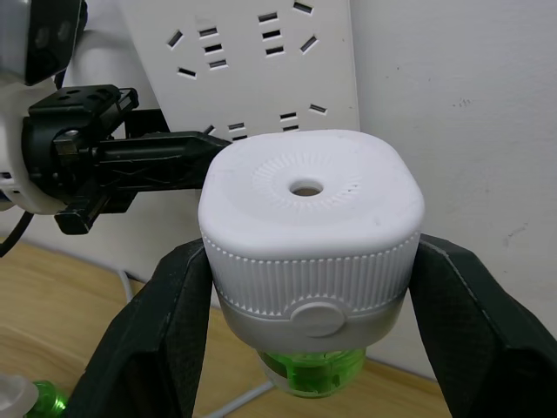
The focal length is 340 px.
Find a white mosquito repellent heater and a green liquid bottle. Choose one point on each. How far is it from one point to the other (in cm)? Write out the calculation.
White mosquito repellent heater: pixel (308, 218), depth: about 7.8 cm
Green liquid bottle: pixel (313, 380), depth: about 10.9 cm
Gap in the image plane: about 5.3 cm
Depth gap = 10.9 - 7.8 = 3.1 cm
Total distance = sqrt(gap in the image plane^2 + depth gap^2) = sqrt(5.3^2 + 3.1^2) = 6.1 cm
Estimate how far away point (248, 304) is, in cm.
8.2
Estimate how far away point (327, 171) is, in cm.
9.6
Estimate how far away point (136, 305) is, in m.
0.067
